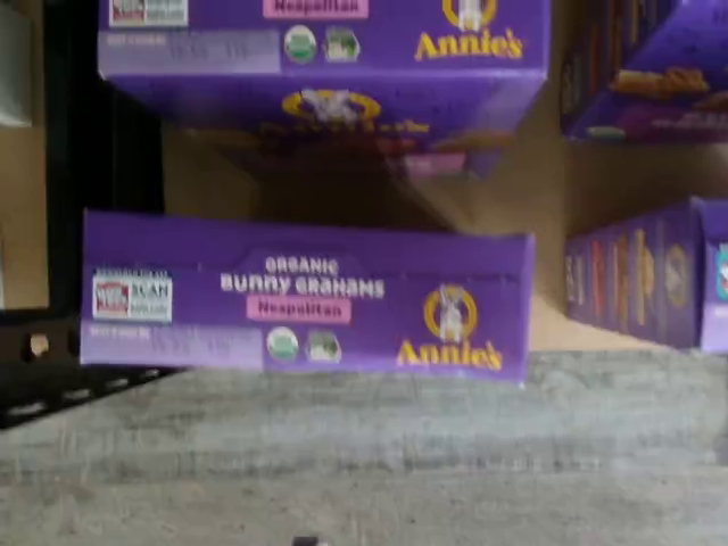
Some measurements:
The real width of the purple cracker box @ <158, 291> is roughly 0.04 metres.
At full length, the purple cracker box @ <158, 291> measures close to 0.14 metres.
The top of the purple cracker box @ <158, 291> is 0.20 metres above the shelf.
